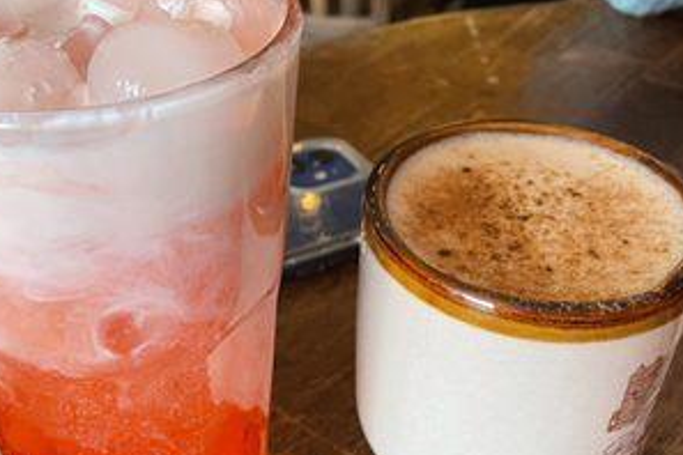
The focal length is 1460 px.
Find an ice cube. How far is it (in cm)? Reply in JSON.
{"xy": [157, 58], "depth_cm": 29.3}
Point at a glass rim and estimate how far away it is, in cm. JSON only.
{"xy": [58, 113], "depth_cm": 27.7}
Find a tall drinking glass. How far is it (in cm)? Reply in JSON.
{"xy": [106, 302], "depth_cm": 30.8}
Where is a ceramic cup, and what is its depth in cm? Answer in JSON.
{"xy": [509, 371], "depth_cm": 32.5}
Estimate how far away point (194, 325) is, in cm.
32.1
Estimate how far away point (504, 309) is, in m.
0.316
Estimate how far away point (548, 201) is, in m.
0.365
